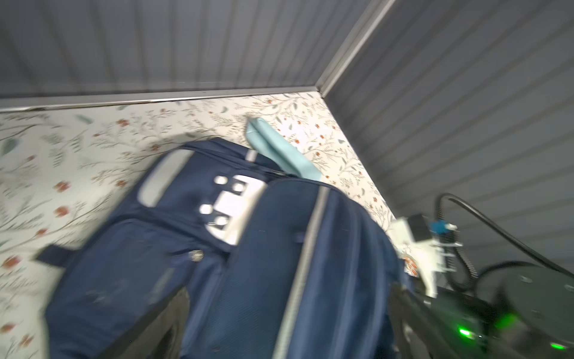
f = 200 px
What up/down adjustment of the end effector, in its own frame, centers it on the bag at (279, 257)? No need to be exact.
Down: 0.12 m.
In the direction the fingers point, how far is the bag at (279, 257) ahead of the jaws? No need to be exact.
Roughly 0.13 m.
